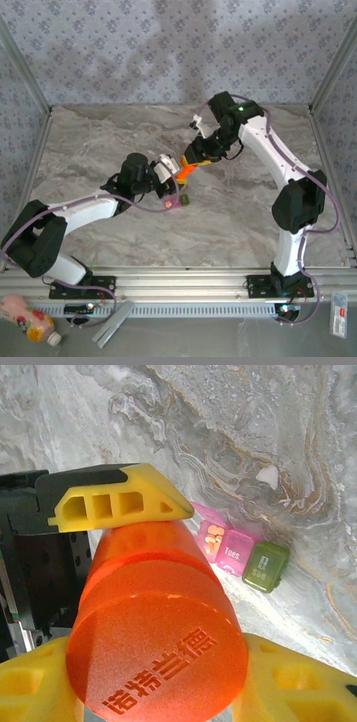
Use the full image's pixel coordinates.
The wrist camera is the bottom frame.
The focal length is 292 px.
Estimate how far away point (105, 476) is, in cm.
12.4
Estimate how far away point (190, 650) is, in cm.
7.3
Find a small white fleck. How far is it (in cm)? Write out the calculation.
Pixel: (267, 476)
Opposite edges: (261, 469), (278, 480)
Apparent size = √((278 − 261)² + (480 − 469)²) = 20 px
True size ≈ 1.8 cm
Depth = focal length × true size / apparent size = 292 × 1.8 / 20 = 26.3 cm
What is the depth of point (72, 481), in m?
0.12
